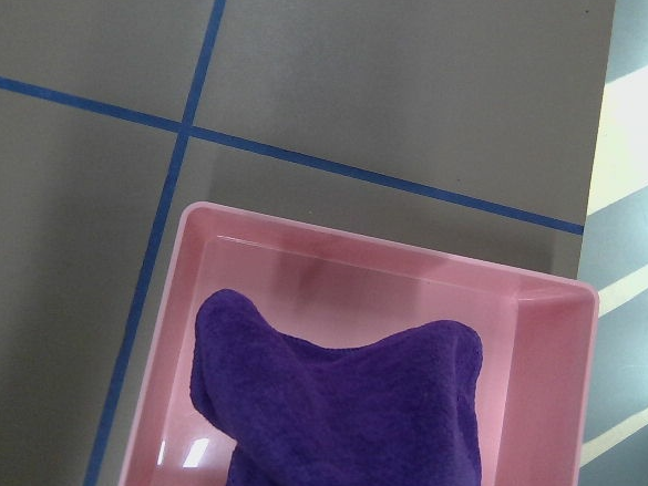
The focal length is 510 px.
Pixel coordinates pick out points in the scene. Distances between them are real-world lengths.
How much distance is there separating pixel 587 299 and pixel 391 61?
0.927ft

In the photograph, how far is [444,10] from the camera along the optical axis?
51.7cm

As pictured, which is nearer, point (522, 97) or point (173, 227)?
point (173, 227)

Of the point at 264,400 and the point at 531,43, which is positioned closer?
the point at 264,400

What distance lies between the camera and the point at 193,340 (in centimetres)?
44.0

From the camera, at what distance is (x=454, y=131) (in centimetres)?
50.3

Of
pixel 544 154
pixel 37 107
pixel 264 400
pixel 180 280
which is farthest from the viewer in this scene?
pixel 544 154

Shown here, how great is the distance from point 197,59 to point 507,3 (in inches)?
12.63

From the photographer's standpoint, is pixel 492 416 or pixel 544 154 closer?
pixel 492 416

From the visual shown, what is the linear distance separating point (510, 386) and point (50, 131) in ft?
1.542

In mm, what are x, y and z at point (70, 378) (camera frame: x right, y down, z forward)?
(-209, 111, 424)

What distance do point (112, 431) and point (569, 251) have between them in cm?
45.3

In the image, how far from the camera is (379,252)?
1.335 ft

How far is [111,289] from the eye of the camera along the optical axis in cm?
43.7

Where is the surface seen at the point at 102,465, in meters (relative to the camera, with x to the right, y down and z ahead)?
(-0.181, 0.182, 0.420)

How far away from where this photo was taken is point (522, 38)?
1.727ft

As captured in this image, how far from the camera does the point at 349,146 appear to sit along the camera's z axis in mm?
485

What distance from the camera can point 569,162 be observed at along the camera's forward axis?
0.517m

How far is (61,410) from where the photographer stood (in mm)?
420

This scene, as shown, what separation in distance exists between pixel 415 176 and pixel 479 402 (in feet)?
0.721

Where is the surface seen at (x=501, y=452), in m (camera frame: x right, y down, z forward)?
(0.162, 0.192, 0.464)

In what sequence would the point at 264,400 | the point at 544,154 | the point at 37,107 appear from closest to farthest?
the point at 264,400 < the point at 37,107 < the point at 544,154

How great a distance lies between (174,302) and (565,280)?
296mm
